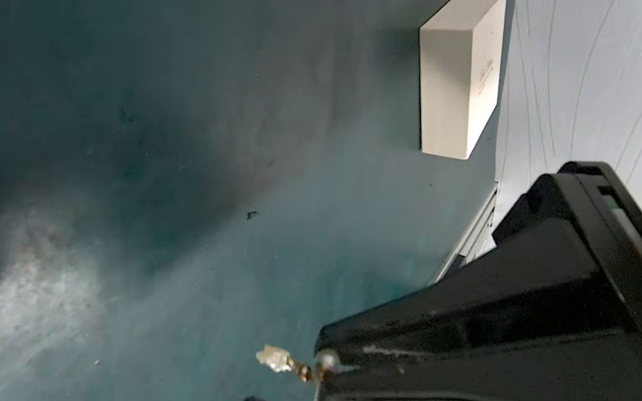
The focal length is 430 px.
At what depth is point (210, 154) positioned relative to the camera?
14.5cm

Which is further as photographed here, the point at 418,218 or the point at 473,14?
the point at 418,218

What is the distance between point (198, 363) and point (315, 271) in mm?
82

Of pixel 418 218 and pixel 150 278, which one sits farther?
pixel 418 218

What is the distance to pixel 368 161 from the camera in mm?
258

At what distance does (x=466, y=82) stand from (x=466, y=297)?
195 mm

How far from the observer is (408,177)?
32.3 centimetres

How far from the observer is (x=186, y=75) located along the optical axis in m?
0.129

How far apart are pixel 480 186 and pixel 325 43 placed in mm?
430

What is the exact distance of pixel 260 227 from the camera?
0.588 feet

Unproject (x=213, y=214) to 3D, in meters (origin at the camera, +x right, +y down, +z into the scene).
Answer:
(-0.039, 0.004, 0.153)

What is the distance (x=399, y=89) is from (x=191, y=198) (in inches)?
6.84

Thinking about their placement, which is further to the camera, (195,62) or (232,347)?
(232,347)

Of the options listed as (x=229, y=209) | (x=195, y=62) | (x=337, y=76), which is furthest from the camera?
(x=337, y=76)

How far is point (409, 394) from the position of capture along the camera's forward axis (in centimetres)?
11.5

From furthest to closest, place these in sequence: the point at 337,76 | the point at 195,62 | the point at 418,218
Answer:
the point at 418,218
the point at 337,76
the point at 195,62

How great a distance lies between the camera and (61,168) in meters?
0.104

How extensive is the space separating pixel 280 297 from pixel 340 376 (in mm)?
87

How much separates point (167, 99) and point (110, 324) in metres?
0.064

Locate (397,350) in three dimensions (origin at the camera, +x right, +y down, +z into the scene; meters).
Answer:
(0.022, 0.040, 0.125)

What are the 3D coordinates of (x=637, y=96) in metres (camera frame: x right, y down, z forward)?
(0.398, -0.124, 0.546)

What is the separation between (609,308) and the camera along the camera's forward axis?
0.394 ft

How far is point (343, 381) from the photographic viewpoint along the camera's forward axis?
0.391 feet
